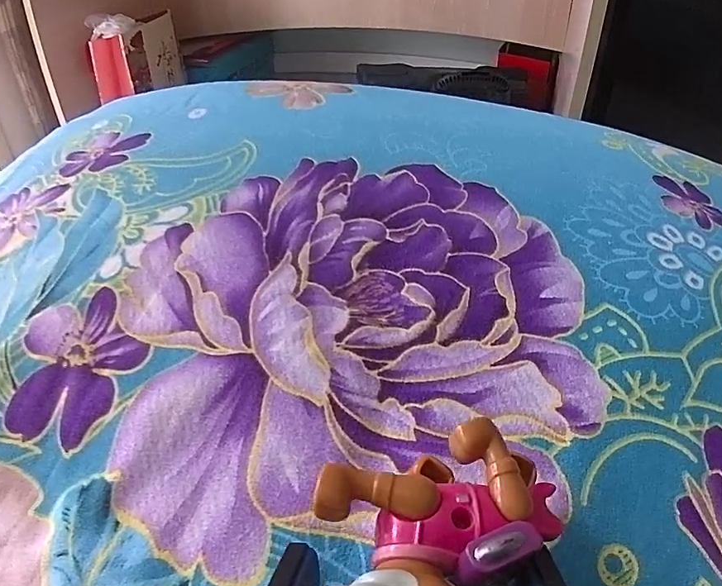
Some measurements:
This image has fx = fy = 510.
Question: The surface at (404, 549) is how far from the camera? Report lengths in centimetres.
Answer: 9.4 cm

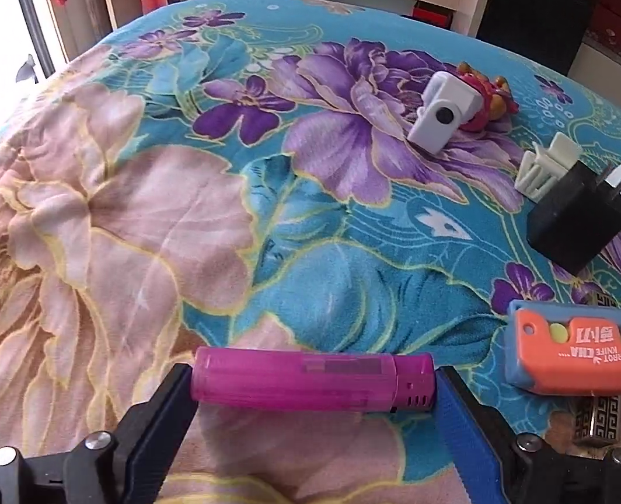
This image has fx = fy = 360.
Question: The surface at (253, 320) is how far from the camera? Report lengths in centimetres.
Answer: 13.9 cm

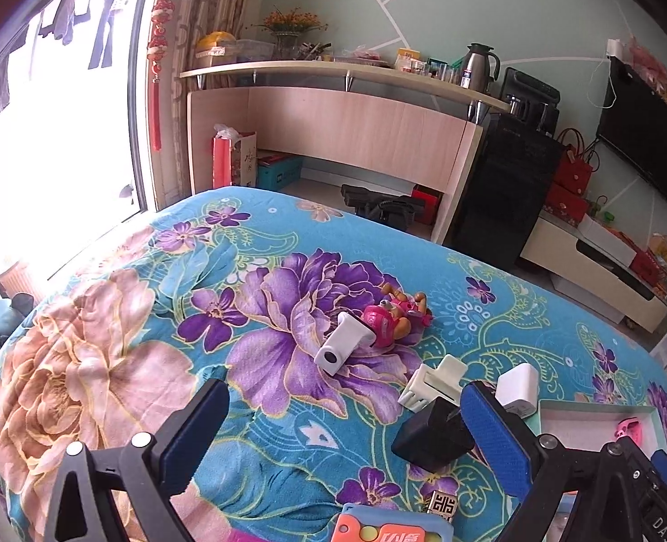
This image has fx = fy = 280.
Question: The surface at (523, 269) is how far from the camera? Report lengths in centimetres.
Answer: 126.8 cm

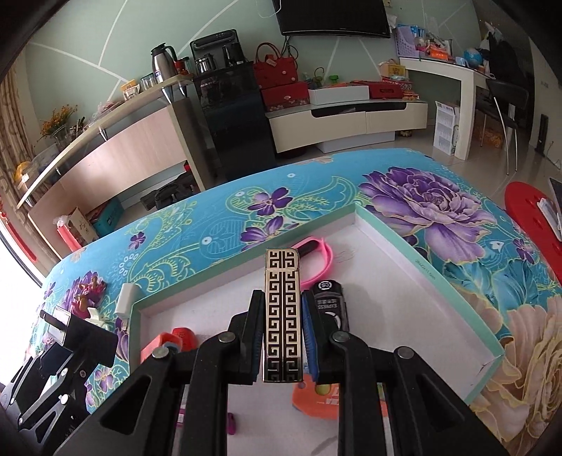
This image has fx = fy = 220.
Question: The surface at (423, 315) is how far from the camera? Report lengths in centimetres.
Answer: 15.7 cm

